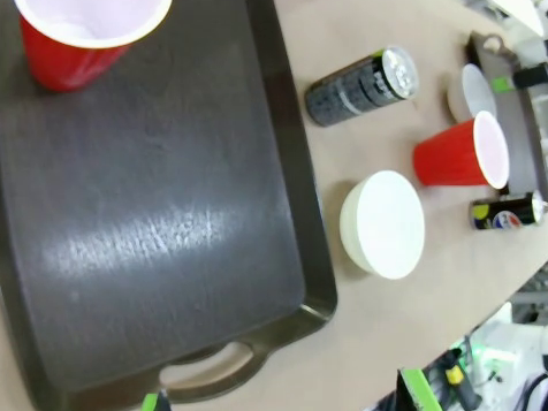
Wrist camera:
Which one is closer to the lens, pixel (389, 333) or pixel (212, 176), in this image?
pixel (212, 176)
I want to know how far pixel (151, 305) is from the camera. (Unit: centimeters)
31.5
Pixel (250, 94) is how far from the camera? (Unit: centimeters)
39.2
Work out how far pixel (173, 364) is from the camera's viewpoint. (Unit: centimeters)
31.9
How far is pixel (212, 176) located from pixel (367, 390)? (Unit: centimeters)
28.7
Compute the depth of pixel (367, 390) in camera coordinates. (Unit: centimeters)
42.6
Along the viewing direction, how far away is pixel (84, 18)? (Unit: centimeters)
26.9
